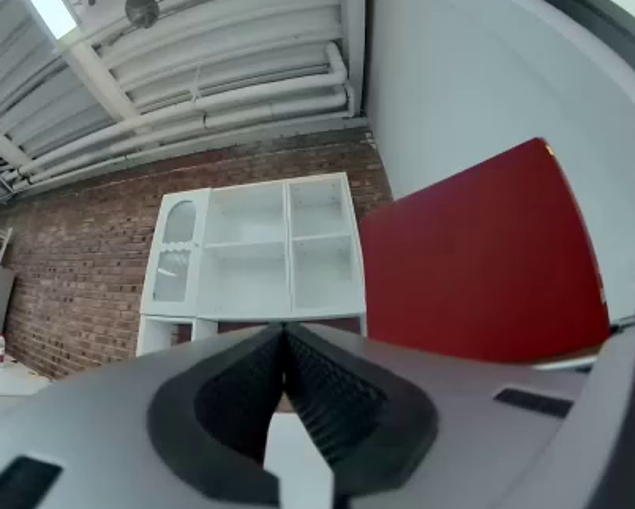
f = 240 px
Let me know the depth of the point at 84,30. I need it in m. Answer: 0.66
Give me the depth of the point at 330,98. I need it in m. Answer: 1.29
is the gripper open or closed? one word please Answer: closed
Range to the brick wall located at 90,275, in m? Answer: 1.29
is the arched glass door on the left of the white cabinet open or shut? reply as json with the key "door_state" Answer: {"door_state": "shut"}
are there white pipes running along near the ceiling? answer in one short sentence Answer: yes, there are white pipes up near the ceiling.
